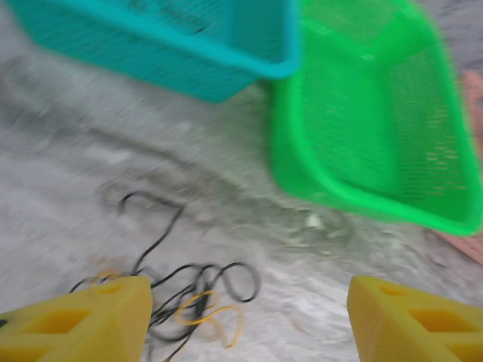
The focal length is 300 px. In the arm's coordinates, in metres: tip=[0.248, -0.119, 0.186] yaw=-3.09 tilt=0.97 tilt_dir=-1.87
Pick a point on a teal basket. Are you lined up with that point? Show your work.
Teal basket: pixel (204, 49)
Where the gripper would land, going straight down: (152, 309)
Error right in the picture ≈ -0.004 m
Error up in the picture ≈ 0.175 m
Picture right, in the arm's axes = (cos(yaw), sin(yaw)) = (cos(-3.09), sin(-3.09)) = (-0.999, -0.052)
Picture up, in the arm's axes = (-sin(yaw), cos(yaw)) = (0.052, -0.999)
Move = error right × picture right + error up × picture up = -0.004 × (-0.999, -0.052) + 0.175 × (0.052, -0.999) = (0.013, -0.175) m
Goal = tip + move = (0.248, -0.119) + (0.013, -0.175) = (0.261, -0.294) m
Length of the move = √(0.013² + (-0.175)²) = 0.175 m
Lined up (within 0.02 m)? 0.175 ≥ 0.02, so no
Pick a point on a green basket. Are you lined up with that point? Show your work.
Green basket: pixel (371, 141)
Where the gripper would land, going straight down: (152, 309)
Error right in the picture ≈ 0.280 m
Error up in the picture ≈ 0.230 m
Picture right, in the arm's axes = (cos(yaw), sin(yaw)) = (cos(-3.09), sin(-3.09)) = (-0.999, -0.052)
Picture up, in the arm's axes = (-sin(yaw), cos(yaw)) = (0.052, -0.999)
Move = error right × picture right + error up × picture up = 0.280 × (-0.999, -0.052) + 0.230 × (0.052, -0.999) = (-0.268, -0.244) m
Goal = tip + move = (0.248, -0.119) + (-0.268, -0.244) = (-0.020, -0.363) m
Length of the move = √((-0.268)² + (-0.244)²) = 0.362 m
Lined up (within 0.02 m)? 0.362 ≥ 0.02, so no
